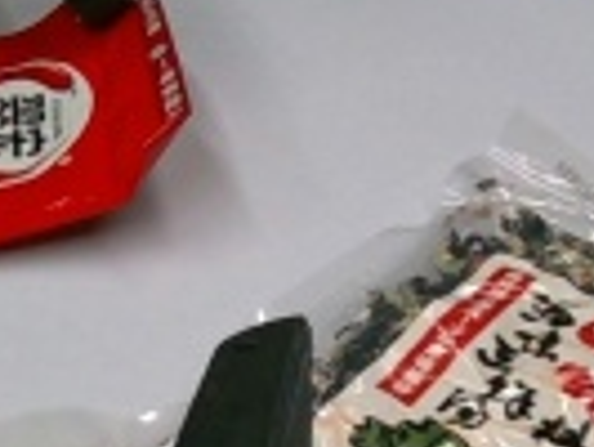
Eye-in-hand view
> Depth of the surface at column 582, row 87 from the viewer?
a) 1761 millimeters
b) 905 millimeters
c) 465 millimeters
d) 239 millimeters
c) 465 millimeters
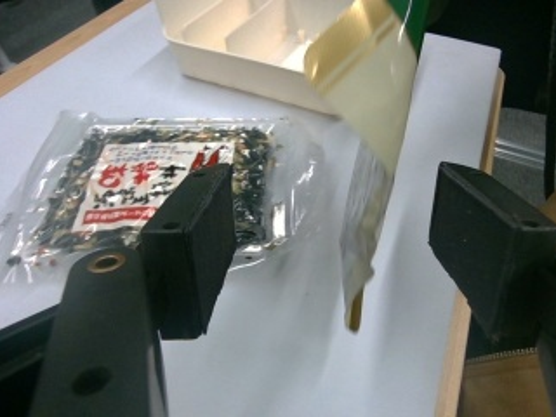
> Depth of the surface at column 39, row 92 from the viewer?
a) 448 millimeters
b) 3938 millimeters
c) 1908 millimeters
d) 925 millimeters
a) 448 millimeters
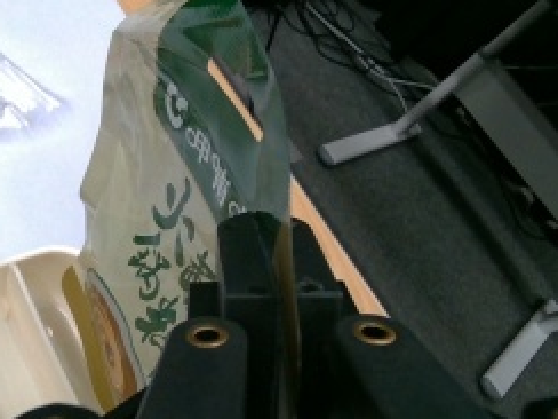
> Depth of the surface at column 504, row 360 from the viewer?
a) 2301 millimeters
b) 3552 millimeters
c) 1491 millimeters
c) 1491 millimeters
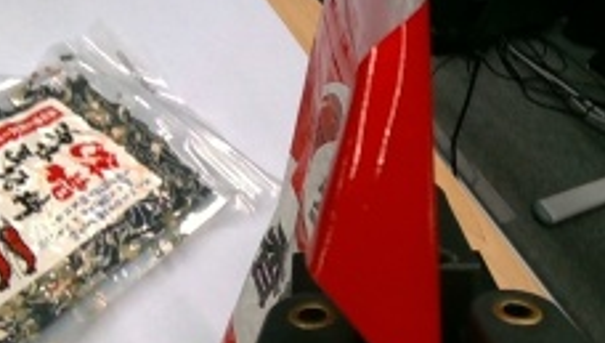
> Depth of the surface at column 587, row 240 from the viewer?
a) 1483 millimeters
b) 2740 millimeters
a) 1483 millimeters
